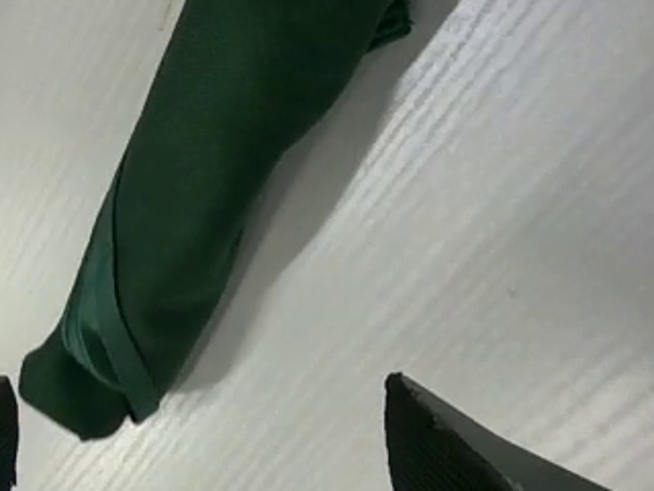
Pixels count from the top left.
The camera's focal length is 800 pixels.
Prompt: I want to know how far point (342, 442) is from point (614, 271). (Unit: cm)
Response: 8.7

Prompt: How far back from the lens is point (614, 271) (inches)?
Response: 7.1

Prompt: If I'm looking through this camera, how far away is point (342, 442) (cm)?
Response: 22.5

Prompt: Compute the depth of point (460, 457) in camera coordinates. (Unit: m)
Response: 0.106

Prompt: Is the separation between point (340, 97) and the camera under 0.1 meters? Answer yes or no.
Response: no

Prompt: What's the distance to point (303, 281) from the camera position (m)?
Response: 0.219

